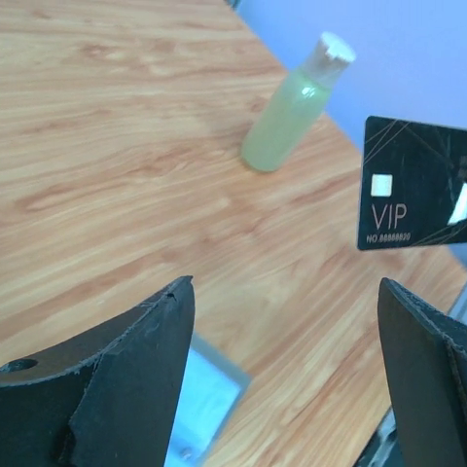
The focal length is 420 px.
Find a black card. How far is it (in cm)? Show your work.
Location: (422, 209)
Opposite edges: (421, 245), (431, 125)
Size in the image = √((431 - 421)² + (245 - 125)²) = 120 px
Real size ≈ 5.3 cm
Depth = focal length · real size / size in the image = 420 · 5.3 / 120 = 18.6 cm
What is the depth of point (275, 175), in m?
0.58
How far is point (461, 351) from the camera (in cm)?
8.4
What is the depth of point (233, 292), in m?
0.43
